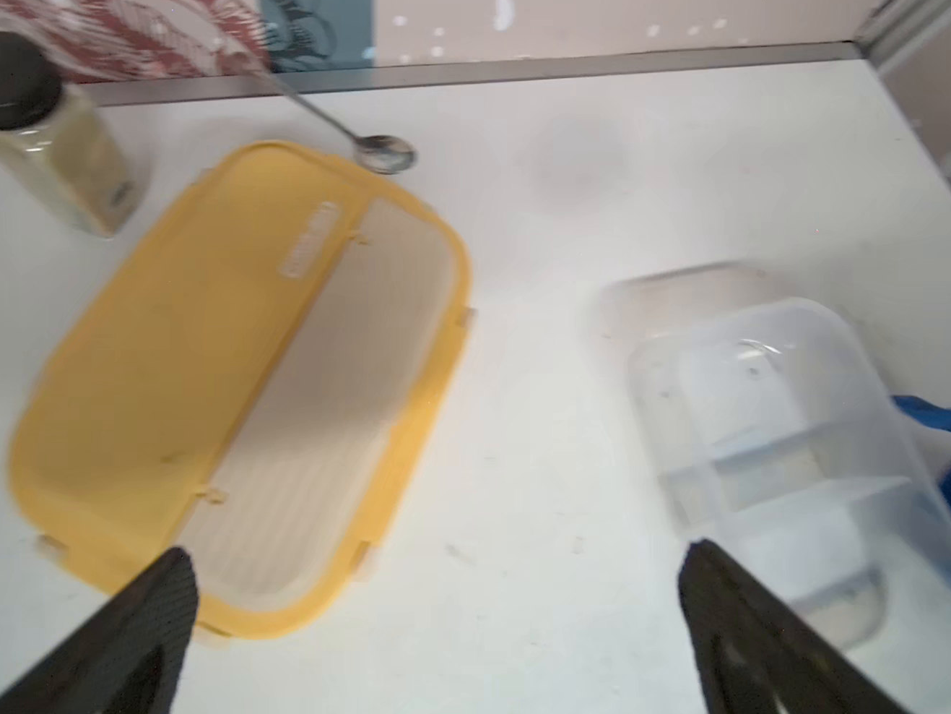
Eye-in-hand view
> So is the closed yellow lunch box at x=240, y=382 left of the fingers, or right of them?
left
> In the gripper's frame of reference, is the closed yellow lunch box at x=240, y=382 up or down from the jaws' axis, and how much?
down: 0.037 m
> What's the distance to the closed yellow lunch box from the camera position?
approximately 0.204 m
